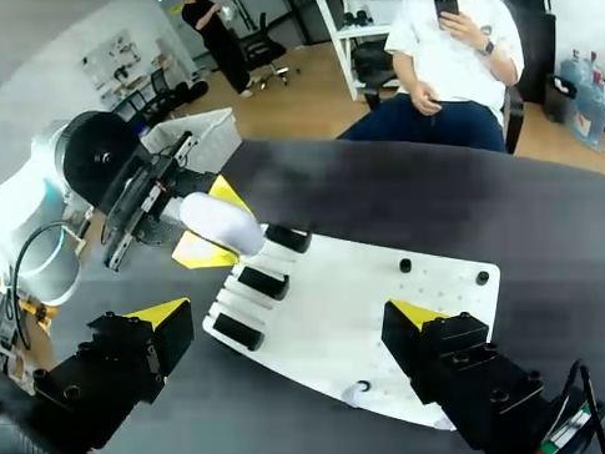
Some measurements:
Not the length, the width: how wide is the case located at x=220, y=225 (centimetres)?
Around 2.5 centimetres.
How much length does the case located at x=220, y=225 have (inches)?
Around 2.2 inches.
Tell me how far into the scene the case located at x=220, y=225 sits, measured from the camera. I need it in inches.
Around 5.7 inches.
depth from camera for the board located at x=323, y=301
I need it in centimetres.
Around 25.5 centimetres.
